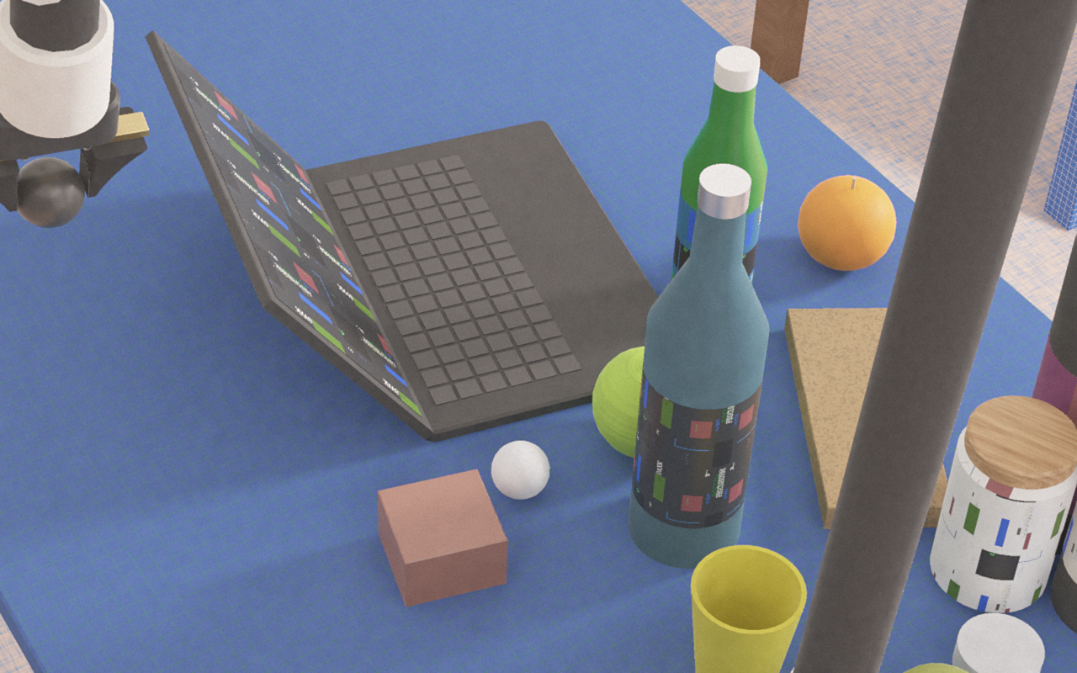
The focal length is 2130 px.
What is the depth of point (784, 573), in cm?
131.0
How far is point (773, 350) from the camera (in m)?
1.577
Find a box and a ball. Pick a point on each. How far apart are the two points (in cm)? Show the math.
Box: pixel (442, 537), depth: about 137.3 cm
Ball: pixel (520, 469), depth: about 143.2 cm
Gap in the image plane: about 6.4 cm
Depth gap = 143.2 - 137.3 = 5.9 cm
Straight-line distance = sqrt(gap in the image plane^2 + depth gap^2) = sqrt(6.4^2 + 5.9^2) = 8.7 cm
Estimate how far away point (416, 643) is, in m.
1.365
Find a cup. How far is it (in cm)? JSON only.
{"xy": [745, 603], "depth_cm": 134.0}
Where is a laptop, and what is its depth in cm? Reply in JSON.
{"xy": [427, 262], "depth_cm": 161.6}
